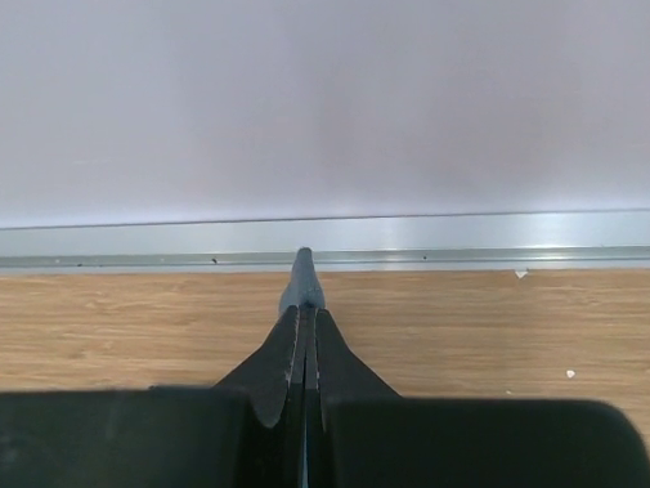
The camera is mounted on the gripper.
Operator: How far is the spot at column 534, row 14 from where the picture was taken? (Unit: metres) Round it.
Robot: 0.22 m.
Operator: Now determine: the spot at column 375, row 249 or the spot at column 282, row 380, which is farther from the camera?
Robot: The spot at column 375, row 249.
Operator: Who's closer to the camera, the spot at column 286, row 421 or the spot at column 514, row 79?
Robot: The spot at column 286, row 421.
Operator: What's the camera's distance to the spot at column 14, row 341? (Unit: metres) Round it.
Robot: 0.32 m.
